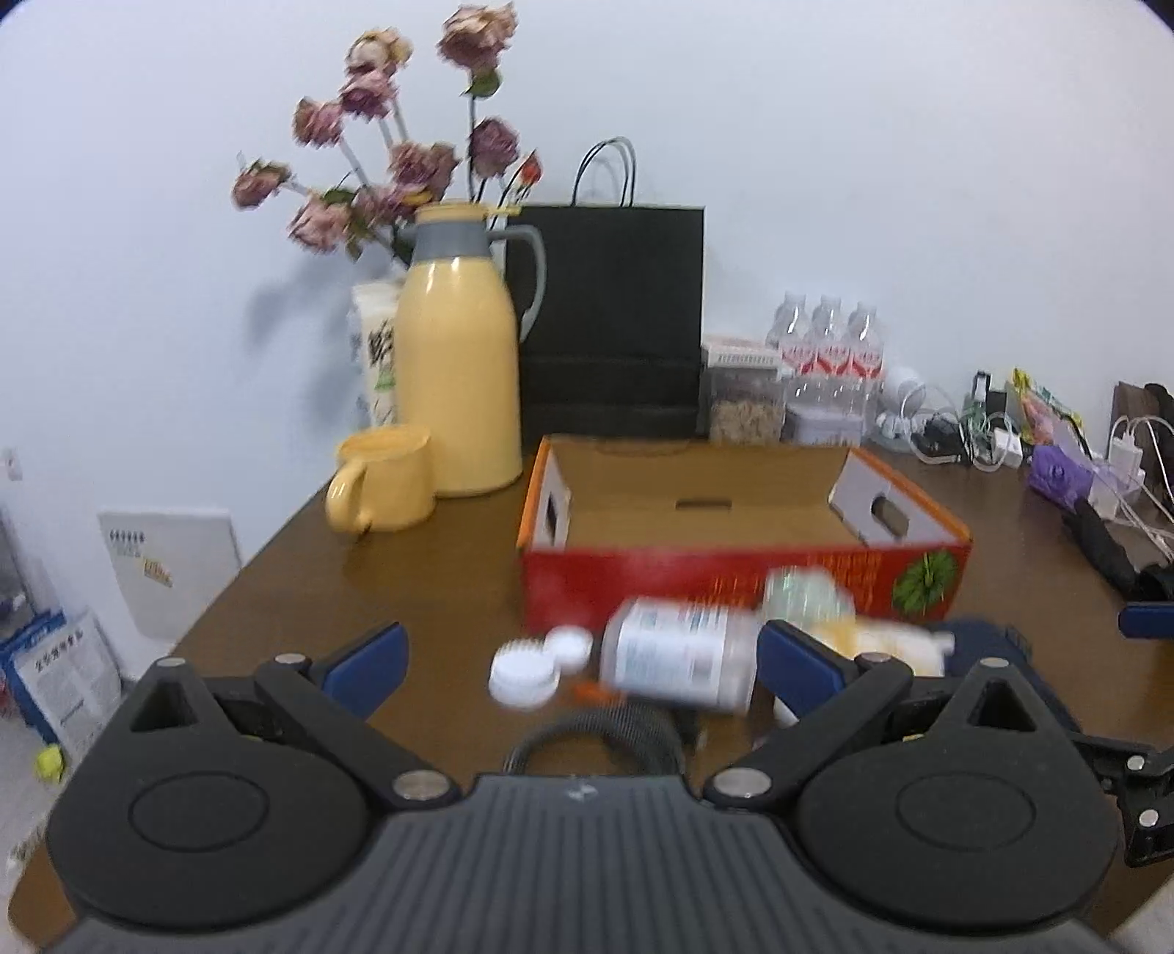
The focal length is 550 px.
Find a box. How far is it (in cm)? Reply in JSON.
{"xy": [617, 518], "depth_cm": 52.7}
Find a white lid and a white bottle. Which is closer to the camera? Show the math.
White lid: at (523, 674), depth ≈ 29.9 cm
White bottle: at (789, 332), depth ≈ 75.6 cm
Depths: 29.9 < 75.6
Closer: white lid
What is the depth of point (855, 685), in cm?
8.3
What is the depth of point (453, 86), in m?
0.633
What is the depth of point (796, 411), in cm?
71.3
